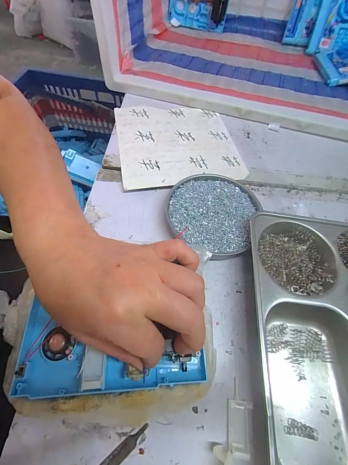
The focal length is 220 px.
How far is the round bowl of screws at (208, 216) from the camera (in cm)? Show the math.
Opposite edges: (165, 210), (262, 210)
Real span ≈ 14.1 cm
Span in pixels = 262 - 165 = 97 px
Distance from the camera = focal length * real span / span in pixels = 220 * 14.1 / 97 = 32.0 cm
